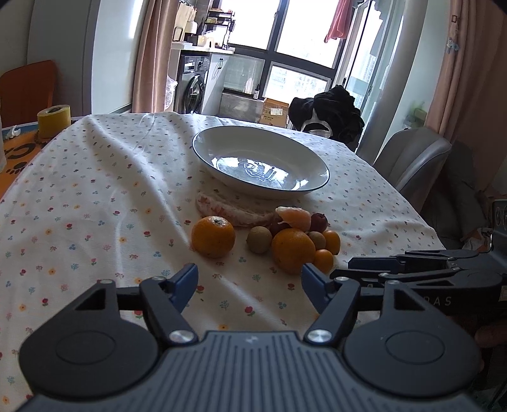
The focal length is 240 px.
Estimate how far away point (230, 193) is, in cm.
30.3
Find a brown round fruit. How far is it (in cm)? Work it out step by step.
Pixel: (259, 240)
Edge pixels: (254, 253), (263, 227)
Span in pixels = sqrt((263 - 254)^2 + (253 - 227)^2) = 28 px
True span: about 2.7 cm
Distance = focal length * true span / span in pixels = 240 * 2.7 / 28 = 23.1 cm
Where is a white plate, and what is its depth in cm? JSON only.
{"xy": [260, 149], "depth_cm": 40.6}
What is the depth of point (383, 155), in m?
1.204
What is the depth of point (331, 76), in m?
2.346
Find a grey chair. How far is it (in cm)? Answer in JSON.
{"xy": [412, 155], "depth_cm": 99.5}
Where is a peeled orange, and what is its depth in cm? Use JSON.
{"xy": [293, 218], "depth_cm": 22.4}
